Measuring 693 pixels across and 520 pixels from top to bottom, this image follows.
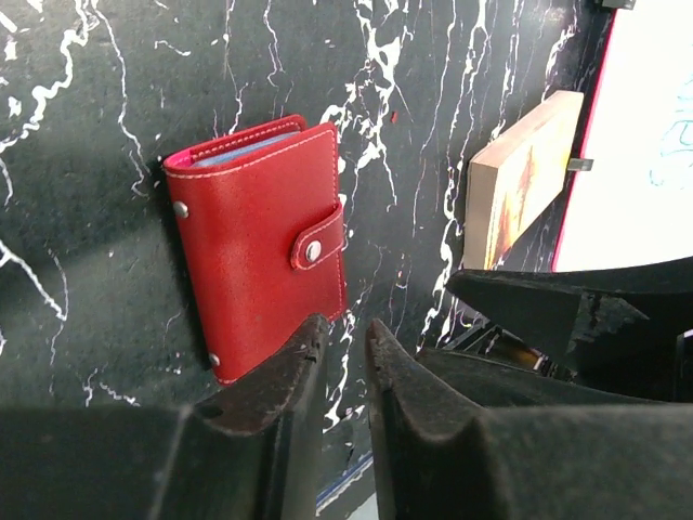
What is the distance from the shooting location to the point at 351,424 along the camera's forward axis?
350 mm

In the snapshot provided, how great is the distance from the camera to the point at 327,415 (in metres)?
0.319

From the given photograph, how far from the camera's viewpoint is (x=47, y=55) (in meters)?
0.132

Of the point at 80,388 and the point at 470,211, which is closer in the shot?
the point at 80,388

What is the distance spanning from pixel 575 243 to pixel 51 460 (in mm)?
582

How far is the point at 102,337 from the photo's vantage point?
0.173 meters

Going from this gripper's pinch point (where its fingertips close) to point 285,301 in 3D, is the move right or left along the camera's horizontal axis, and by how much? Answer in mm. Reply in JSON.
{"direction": "left", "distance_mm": 27}

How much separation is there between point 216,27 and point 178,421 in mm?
168

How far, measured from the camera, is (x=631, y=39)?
44.6cm

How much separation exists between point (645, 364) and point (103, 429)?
20.8cm

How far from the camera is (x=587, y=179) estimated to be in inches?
19.93

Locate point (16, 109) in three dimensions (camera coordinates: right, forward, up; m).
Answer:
(-0.092, 0.131, 0.042)

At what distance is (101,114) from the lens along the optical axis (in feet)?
0.485

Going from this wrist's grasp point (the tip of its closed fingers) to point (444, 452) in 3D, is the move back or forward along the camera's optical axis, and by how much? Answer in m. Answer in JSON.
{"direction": "back", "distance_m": 0.109}

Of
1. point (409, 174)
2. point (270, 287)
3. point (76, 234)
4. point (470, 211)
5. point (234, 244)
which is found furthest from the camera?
point (470, 211)

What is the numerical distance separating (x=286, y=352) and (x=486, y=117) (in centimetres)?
30.3

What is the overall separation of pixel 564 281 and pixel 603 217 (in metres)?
0.396

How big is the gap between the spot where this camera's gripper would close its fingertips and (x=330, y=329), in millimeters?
140

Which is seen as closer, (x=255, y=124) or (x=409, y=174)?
(x=255, y=124)

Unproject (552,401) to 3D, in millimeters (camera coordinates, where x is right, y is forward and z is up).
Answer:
(68, 153, -47)

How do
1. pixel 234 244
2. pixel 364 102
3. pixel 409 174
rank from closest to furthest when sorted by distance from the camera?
pixel 234 244 → pixel 364 102 → pixel 409 174

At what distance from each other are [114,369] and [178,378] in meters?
0.032

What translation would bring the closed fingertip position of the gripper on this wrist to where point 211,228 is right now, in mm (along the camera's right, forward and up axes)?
(-48, 22, 31)

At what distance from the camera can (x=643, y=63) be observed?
1.490ft

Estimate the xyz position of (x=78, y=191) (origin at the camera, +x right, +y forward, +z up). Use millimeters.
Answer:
(-86, 150, 22)

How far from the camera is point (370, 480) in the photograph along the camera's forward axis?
0.405 m

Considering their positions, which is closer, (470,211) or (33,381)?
(33,381)
